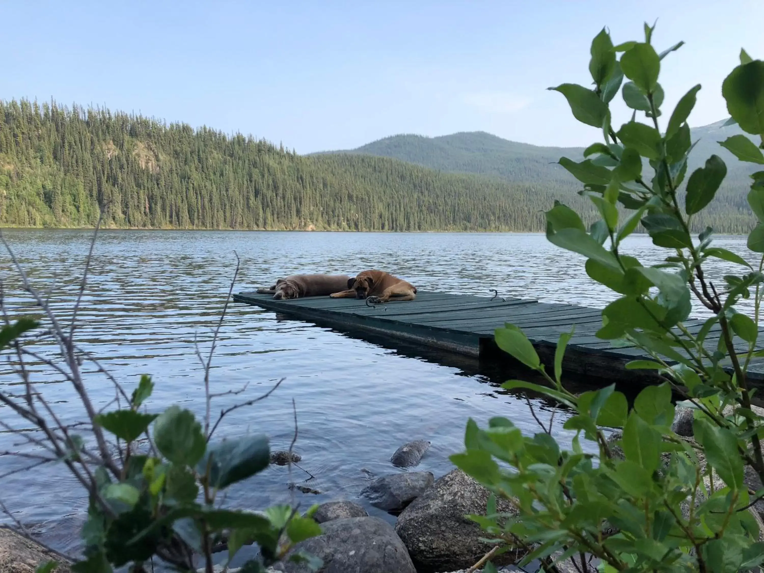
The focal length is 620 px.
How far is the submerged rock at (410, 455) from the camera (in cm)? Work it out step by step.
Edges: (390, 462), (430, 442)
Physical span ~ 42.3 cm
Span in the image = sqrt((430 - 390)**2 + (462 - 442)**2) = 45 px
Depth = focal length * physical span / span in the image = 620 * 42.3 / 45 = 582.8 cm
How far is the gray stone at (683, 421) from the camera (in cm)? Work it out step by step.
Edges: (682, 406), (682, 436)
Physical span ~ 27.4 cm
Span in the image = 436 - 406 = 30 px
Depth = focal length * physical span / span in the image = 620 * 27.4 / 30 = 566.3 cm
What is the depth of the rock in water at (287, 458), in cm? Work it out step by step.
Edges: (270, 458), (301, 458)
Physical span ~ 28.7 cm
Span in the image = 301 - 270 = 31 px
Depth = focal length * physical span / span in the image = 620 * 28.7 / 31 = 574.0 cm
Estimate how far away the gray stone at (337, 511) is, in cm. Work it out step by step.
Edges: (313, 517), (365, 509)
Physical span ~ 37.7 cm
Span in the image = sqrt((365 - 313)**2 + (517 - 509)**2) = 53 px
Depth = focal length * physical span / span in the image = 620 * 37.7 / 53 = 441.0 cm
